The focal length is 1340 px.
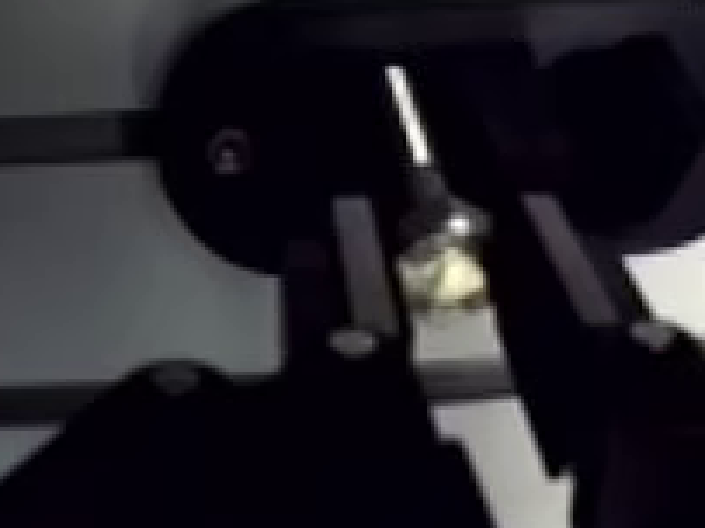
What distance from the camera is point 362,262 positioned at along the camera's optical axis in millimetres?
160

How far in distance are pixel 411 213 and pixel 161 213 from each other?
0.184ft

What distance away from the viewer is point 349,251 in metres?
0.163

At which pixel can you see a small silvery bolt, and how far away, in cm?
(415, 137), 19.2 cm

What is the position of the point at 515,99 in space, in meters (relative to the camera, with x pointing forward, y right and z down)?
(0.210, 0.026, -0.026)

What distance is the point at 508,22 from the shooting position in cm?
20.9

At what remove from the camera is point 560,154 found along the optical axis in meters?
0.216

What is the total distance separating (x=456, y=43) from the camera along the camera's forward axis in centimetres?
20.8

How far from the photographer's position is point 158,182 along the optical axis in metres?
0.218

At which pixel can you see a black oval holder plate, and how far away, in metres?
(644, 112), 0.213 metres

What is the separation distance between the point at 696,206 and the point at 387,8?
6.3 cm

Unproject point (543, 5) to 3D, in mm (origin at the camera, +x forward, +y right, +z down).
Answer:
(209, 31, -41)

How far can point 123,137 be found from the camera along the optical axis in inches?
8.61

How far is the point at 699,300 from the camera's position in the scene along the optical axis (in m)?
0.241

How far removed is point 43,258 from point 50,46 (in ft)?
0.122
